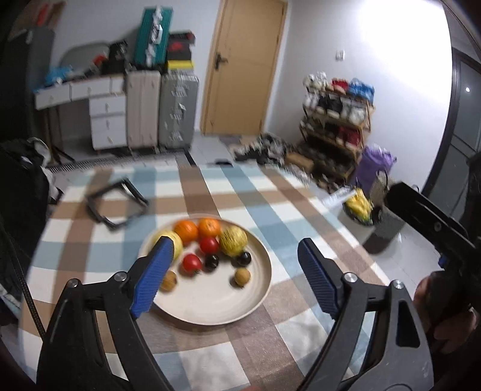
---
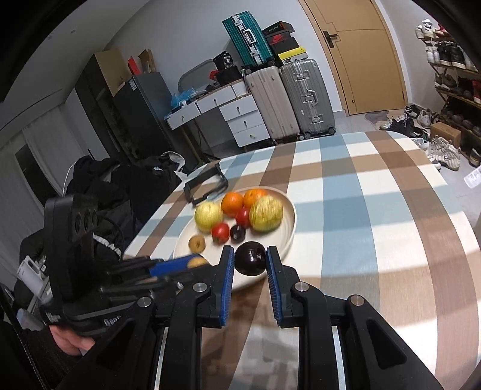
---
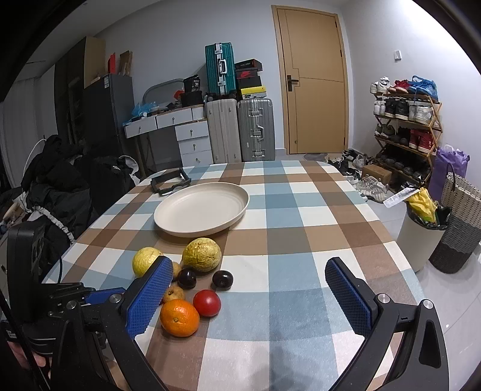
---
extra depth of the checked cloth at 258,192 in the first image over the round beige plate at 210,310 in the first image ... 28 cm.
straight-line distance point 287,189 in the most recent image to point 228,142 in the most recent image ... 148 cm.
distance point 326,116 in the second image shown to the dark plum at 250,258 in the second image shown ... 167 cm.
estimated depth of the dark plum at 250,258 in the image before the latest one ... 12 cm.
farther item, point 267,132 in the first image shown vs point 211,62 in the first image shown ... Point 267,132 in the first image shown.
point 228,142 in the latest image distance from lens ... 175 cm.
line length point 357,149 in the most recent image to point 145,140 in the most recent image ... 278 cm.
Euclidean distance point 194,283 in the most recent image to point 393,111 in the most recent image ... 166 cm.
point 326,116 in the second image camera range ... 139 cm.
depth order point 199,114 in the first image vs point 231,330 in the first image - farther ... Point 199,114 in the first image.
